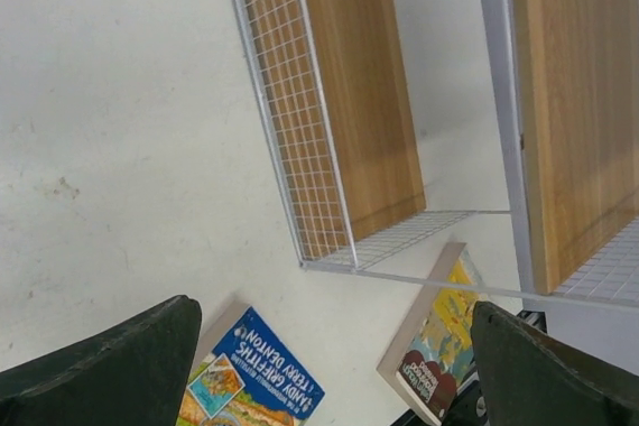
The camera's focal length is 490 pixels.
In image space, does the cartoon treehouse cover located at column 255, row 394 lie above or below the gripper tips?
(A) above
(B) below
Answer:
(B) below
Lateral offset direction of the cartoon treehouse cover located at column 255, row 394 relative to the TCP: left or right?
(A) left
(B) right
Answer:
(A) left
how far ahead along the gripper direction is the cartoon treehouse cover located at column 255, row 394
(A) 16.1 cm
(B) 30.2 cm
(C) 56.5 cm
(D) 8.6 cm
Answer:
(D) 8.6 cm
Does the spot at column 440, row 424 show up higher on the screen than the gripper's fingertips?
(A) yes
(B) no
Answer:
(B) no
